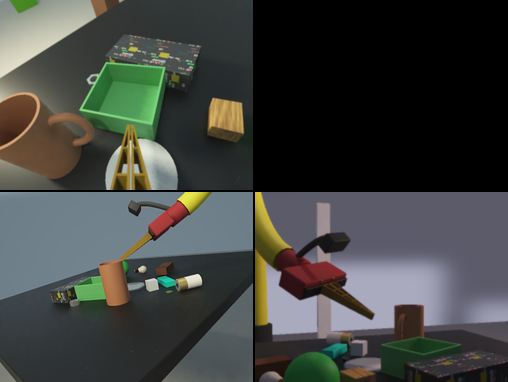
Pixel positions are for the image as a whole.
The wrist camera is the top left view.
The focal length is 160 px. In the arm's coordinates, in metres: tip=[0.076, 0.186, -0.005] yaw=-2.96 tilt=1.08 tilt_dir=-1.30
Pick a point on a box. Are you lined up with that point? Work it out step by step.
Box: pixel (159, 56)
Spot straight below the gripper: (141, 160)
Gap right in the picture ≈ 0.043 m
Gap up in the picture ≈ 0.160 m
Picture right, in the arm's axes = (cos(yaw), sin(yaw)) = (cos(-2.96), sin(-2.96)) = (-0.984, -0.181)
Picture up, in the arm's axes = (-sin(yaw), cos(yaw)) = (0.181, -0.984)
Move = gap right × picture right + gap up × picture up = 0.043 × (-0.984, -0.181) + 0.160 × (0.181, -0.984) = (-0.013, -0.165) m
Goal = tip + move = (0.076, 0.186) + (-0.013, -0.165) = (0.063, 0.021) m
Length of the move = √((-0.013)² + (-0.165)²) = 0.166 m
Lined up (within 0.02 m)? 0.166 ≥ 0.02, so no
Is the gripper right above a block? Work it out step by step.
Block: pixel (225, 120)
Spot straight below the gripper: (141, 160)
Gap right in the picture ≈ 0.111 m
Gap up in the picture ≈ 0.036 m
Picture right, in the arm's axes = (cos(yaw), sin(yaw)) = (cos(-2.96), sin(-2.96)) = (-0.984, -0.181)
Picture up, in the arm's axes = (-sin(yaw), cos(yaw)) = (0.181, -0.984)
Move = gap right × picture right + gap up × picture up = 0.111 × (-0.984, -0.181) + 0.036 × (0.181, -0.984) = (-0.103, -0.056) m
Goal = tip + move = (0.076, 0.186) + (-0.103, -0.056) = (-0.027, 0.130) m
Length of the move = √((-0.103)² + (-0.056)²) = 0.117 m
Lined up (within 0.02 m)? 0.117 ≥ 0.02, so no
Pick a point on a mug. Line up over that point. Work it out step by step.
Mug: pixel (38, 139)
Spot straight below the gripper: (141, 160)
Gap right in the picture ≈ -0.094 m
Gap up in the picture ≈ 0.000 m
Picture right, in the arm's axes = (cos(yaw), sin(yaw)) = (cos(-2.96), sin(-2.96)) = (-0.984, -0.181)
Picture up, in the arm's axes = (-sin(yaw), cos(yaw)) = (0.181, -0.984)
Move = gap right × picture right + gap up × picture up = -0.094 × (-0.984, -0.181) + 0.000 × (0.181, -0.984) = (0.092, 0.017) m
Goal = tip + move = (0.076, 0.186) + (0.092, 0.017) = (0.168, 0.203) m
Length of the move = √(0.092² + 0.017²) = 0.094 m
Already lined up (within 0.02 m)? 0.094 ≥ 0.02, so no
